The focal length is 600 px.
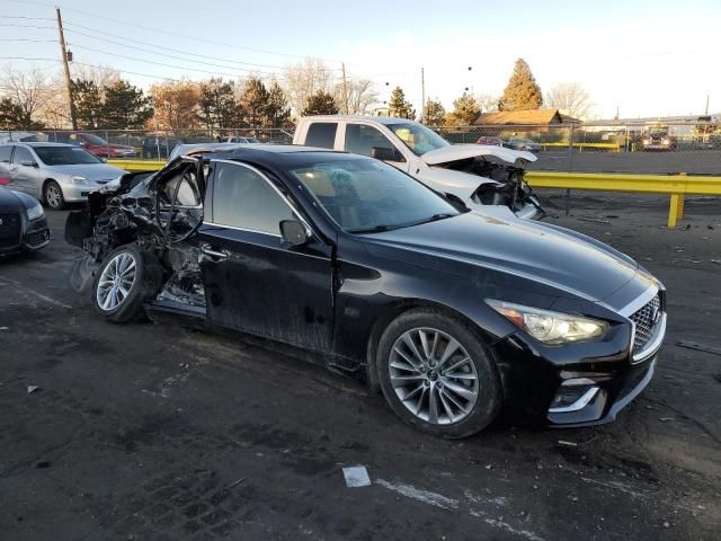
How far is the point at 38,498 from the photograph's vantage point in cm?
291

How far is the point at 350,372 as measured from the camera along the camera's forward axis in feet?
12.4

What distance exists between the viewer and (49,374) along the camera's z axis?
14.5 feet

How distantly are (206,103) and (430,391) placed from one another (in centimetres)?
6939

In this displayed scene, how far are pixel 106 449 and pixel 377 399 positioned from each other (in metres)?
1.65

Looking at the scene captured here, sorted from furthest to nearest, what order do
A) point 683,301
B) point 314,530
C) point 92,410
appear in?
point 683,301 > point 92,410 > point 314,530

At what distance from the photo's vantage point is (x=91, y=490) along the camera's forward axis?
297 cm

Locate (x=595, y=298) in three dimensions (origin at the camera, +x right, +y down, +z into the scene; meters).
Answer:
(1.27, 0.15, 3.26)

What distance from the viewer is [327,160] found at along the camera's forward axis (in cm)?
473

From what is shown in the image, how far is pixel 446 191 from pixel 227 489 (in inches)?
254

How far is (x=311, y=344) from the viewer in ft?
13.0

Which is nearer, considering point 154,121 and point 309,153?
point 309,153

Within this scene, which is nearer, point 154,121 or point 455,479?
point 455,479

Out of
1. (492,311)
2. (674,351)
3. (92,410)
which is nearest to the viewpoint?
(492,311)

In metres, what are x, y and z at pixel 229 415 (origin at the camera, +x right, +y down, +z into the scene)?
(-0.82, 0.91, 3.77)

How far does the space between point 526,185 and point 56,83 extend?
72.0m

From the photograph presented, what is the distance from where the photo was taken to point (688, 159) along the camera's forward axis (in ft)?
57.9

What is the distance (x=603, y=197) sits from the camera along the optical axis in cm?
1622

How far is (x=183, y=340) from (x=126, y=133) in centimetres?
2206

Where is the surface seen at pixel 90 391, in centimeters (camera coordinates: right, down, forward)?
(-186, 83, 413)

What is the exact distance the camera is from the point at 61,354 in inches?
190

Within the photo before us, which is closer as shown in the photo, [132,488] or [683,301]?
[132,488]

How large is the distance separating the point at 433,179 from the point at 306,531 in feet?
22.3
